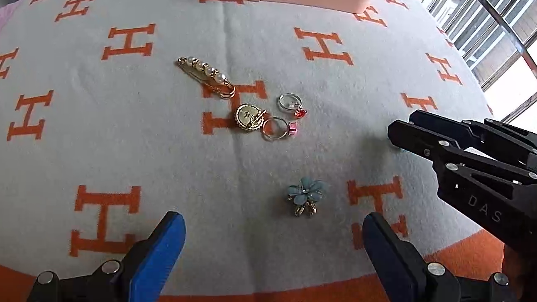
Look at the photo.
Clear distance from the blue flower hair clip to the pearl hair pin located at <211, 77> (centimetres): 7.2
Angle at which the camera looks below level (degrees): 63
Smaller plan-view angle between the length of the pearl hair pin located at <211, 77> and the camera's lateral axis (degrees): 36
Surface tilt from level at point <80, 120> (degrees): 0
